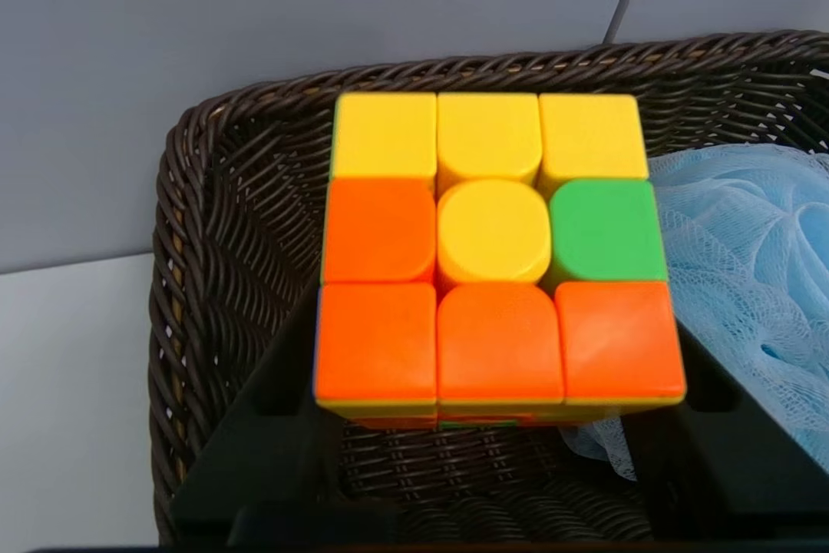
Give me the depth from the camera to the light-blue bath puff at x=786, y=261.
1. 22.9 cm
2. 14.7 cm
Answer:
2.
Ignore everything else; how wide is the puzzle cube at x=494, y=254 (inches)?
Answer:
0.8 in.
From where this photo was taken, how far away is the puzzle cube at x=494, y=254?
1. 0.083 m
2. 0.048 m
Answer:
1.
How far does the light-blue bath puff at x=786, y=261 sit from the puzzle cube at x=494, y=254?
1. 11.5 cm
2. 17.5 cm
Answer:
1.
